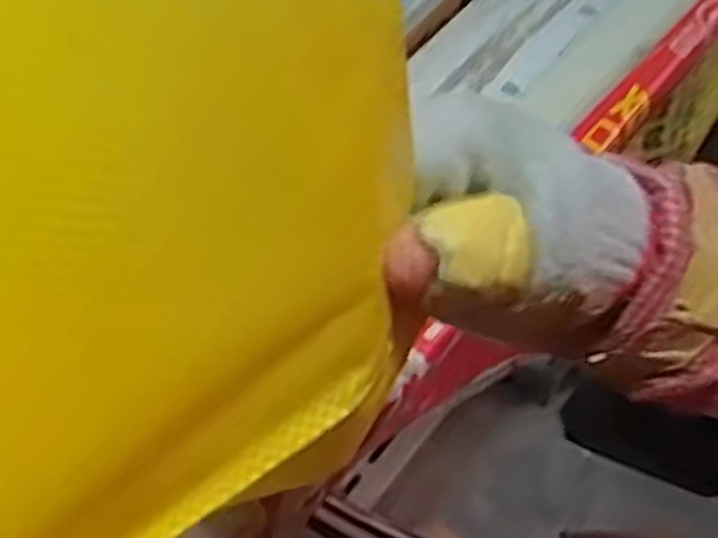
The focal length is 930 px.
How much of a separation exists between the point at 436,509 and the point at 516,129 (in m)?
1.118

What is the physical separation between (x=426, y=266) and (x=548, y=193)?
4.7cm

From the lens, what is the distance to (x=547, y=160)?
267 mm

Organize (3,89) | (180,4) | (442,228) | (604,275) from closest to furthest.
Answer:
(442,228)
(604,275)
(180,4)
(3,89)

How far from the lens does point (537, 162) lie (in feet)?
0.870

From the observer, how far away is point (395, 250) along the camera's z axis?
9.28 inches

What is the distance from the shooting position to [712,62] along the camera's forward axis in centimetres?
86.2

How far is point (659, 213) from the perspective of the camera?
0.306 metres

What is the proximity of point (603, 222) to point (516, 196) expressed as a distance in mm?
32

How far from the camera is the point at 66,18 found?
0.461 meters

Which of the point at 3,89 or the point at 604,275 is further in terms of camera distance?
the point at 3,89

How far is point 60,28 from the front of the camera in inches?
18.30

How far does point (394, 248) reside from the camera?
0.236 m

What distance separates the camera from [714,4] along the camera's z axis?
2.302ft

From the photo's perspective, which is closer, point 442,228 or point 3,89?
point 442,228

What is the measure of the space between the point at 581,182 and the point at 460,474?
3.565 ft

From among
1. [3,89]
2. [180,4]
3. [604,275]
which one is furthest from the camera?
[3,89]

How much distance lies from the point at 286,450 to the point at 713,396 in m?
0.176

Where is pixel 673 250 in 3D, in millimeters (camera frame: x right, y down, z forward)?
(96, -6, 306)

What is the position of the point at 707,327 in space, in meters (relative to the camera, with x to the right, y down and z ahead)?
(0.113, 0.019, 0.325)

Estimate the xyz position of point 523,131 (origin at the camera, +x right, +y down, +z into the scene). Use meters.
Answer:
(0.045, -0.039, 0.267)

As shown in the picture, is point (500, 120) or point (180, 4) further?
point (180, 4)

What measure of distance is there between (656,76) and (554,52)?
6.9cm
